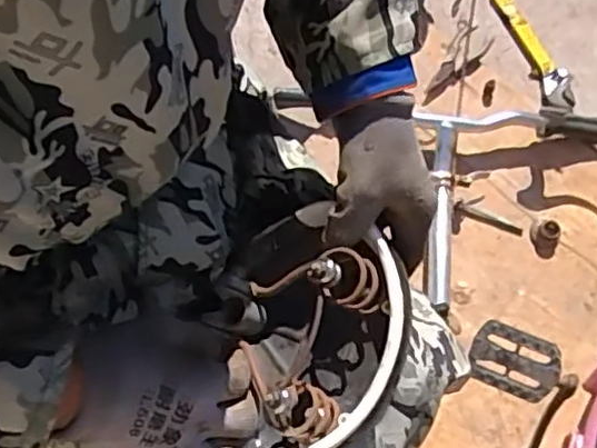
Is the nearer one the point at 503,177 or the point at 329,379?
the point at 329,379

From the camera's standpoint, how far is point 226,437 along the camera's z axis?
47.1 centimetres

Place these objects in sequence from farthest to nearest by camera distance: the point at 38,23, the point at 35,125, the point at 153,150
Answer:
1. the point at 153,150
2. the point at 35,125
3. the point at 38,23

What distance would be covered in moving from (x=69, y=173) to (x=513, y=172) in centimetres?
92.4

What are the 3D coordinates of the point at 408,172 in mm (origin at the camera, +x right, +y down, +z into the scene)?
(76, -35, 505)

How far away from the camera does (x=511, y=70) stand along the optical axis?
121.0cm

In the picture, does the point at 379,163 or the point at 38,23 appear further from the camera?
the point at 379,163

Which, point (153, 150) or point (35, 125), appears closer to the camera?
point (35, 125)

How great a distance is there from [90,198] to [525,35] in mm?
1037

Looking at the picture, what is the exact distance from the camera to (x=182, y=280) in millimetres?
538

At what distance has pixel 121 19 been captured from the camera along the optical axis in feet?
0.872

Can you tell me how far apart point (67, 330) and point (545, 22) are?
105.6 cm

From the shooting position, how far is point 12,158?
28.3 centimetres

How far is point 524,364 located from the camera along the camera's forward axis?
82.2 cm

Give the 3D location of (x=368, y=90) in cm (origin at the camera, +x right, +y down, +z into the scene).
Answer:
(4.5, -8.9, 48.1)

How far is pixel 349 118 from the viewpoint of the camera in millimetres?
506

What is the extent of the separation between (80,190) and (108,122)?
0.041m

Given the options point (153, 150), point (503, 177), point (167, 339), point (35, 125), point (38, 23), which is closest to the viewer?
point (38, 23)

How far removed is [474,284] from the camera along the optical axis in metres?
1.090

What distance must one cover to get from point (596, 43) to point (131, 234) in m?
1.010

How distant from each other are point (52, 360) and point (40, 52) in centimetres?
21.5

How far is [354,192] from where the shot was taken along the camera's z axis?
0.493m

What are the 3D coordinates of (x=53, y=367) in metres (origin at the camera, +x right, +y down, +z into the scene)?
(-0.147, 0.086, 0.405)
